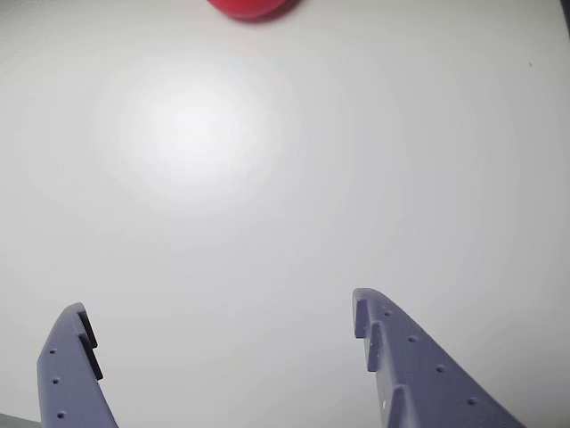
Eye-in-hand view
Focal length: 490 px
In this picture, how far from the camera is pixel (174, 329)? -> Looks like 0.273 m.
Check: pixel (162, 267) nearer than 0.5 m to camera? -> Yes.
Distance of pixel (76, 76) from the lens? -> Somewhere near 0.282 m.
